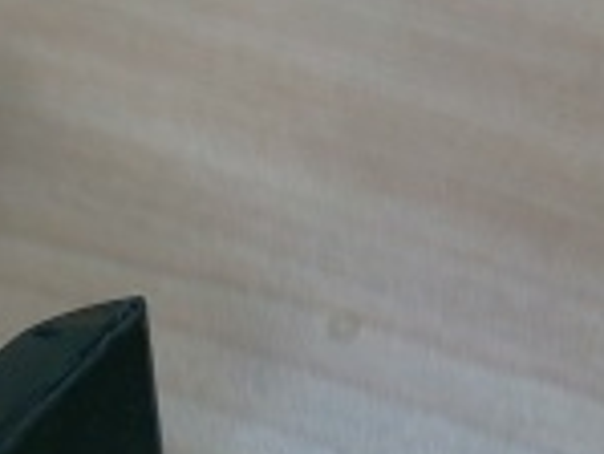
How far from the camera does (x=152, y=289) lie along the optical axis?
0.13 metres

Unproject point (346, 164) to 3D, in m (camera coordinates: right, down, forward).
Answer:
(0.007, -0.010, 0.138)

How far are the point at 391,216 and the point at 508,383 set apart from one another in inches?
1.25

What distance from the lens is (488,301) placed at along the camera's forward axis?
0.396ft

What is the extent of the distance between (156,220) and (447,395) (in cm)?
5.3

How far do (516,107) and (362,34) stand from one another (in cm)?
3.1

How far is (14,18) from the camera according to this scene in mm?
171

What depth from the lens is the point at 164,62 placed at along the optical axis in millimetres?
158

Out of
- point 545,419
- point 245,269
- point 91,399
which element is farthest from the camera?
point 245,269

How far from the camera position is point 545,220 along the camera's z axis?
0.13 metres

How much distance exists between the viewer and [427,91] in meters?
0.14

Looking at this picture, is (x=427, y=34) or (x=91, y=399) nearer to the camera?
(x=91, y=399)

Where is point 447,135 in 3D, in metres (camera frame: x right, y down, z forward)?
(0.023, -0.014, 0.138)

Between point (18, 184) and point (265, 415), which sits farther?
point (18, 184)

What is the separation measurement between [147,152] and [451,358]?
6.1 cm

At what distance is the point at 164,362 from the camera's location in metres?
0.13

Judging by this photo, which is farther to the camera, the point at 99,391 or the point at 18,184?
the point at 18,184

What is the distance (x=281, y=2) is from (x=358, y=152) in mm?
37

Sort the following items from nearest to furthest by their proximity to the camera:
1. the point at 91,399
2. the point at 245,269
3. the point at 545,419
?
the point at 91,399 < the point at 545,419 < the point at 245,269

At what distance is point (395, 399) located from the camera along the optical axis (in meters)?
0.12

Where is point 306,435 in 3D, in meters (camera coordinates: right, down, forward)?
(0.001, 0.027, 0.116)

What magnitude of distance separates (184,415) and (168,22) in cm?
7.5

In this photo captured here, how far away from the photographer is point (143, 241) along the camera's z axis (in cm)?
13.8
